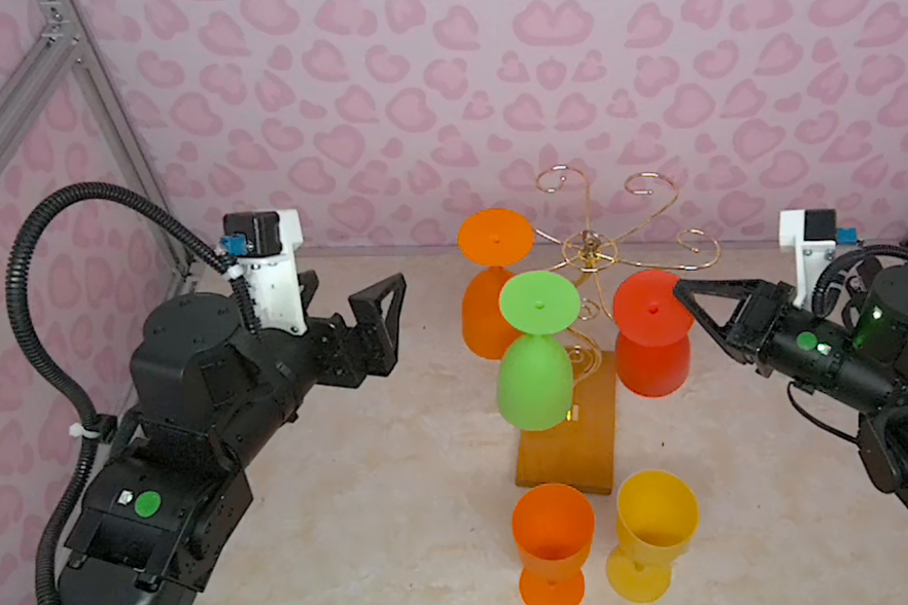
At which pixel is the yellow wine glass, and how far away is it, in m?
(656, 518), 0.835 m
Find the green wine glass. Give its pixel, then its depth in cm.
(537, 371), 76.2 cm
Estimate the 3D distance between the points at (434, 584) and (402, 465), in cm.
16.4
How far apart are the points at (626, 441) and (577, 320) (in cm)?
36.2
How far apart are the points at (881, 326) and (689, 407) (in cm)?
50.9
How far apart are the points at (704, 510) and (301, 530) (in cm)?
49.7
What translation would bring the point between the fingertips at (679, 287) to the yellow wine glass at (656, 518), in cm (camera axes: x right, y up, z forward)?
0.3, -24.5, 13.1
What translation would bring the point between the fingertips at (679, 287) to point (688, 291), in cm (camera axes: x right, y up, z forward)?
0.6, -0.4, -0.8
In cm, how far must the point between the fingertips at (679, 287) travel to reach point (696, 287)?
1.7
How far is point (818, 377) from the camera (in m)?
0.617
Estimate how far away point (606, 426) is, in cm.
100.9
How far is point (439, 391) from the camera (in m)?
1.063
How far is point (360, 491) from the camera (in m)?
0.970
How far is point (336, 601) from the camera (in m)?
0.879
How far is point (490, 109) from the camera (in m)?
1.073
